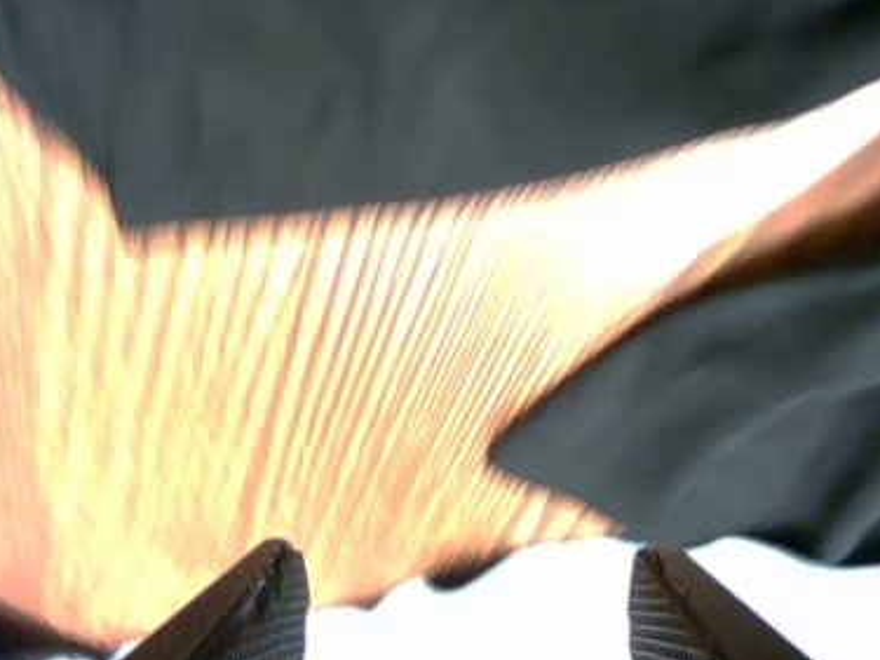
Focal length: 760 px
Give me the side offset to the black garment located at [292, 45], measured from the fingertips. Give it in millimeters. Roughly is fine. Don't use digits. Left by thirty-nine millimetres.
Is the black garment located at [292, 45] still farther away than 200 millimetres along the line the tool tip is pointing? No.
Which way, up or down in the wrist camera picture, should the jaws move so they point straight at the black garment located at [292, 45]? Up.
